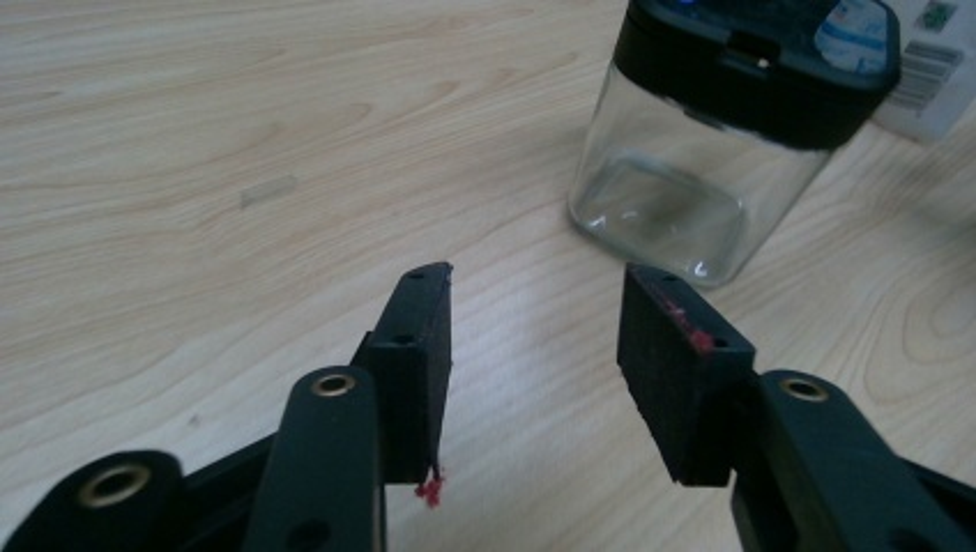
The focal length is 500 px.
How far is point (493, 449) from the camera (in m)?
0.142
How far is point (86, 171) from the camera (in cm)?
18.8
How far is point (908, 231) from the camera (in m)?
0.229
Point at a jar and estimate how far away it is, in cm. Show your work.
Position in the image: (730, 109)
Endpoints: (603, 85), (826, 158)
Apparent size = sqrt((826 - 603)^2 + (158 - 85)^2) = 235 px
Real size ≈ 6.8 cm
Depth = focal length * real size / apparent size = 500 * 6.8 / 235 = 14.5 cm
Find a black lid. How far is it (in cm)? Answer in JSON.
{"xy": [719, 54], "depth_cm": 12.9}
